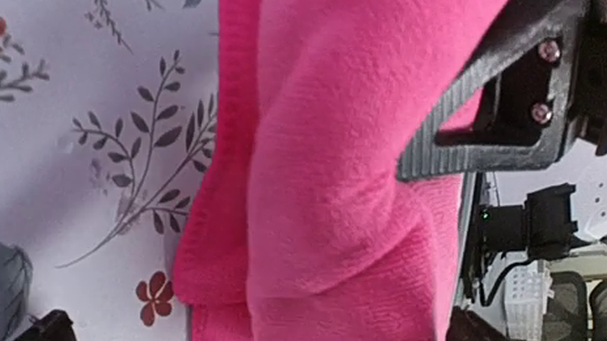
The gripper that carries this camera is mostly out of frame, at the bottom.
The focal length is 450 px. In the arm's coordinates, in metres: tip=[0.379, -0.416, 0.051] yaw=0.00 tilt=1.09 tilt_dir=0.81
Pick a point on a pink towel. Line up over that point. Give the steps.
Pink towel: at (356, 96)
Going straight down, the gripper lands at: (132, 310)
Error right in the picture ≈ -0.011 m (measured parallel to the ground, though from here the point appears right of the landing spot)
Error up in the picture ≈ 0.050 m
Picture right, in the arm's axes = (cos(yaw), sin(yaw)) = (cos(0.00), sin(0.00)) = (1.000, 0.000)
Picture up, in the arm's axes = (-sin(yaw), cos(yaw)) = (0.000, 1.000)
Move = error right · picture right + error up · picture up = -0.011 · (1.000, 0.000) + 0.050 · (0.000, 1.000) = (-0.011, 0.050) m
Target = tip + move = (0.379, -0.416) + (-0.011, 0.050) = (0.368, -0.366) m
Distance to move = √((-0.011)² + 0.050²) = 0.051 m
Lined up to begin with (within 0.02 m)? 0.051 ≥ 0.02, so no
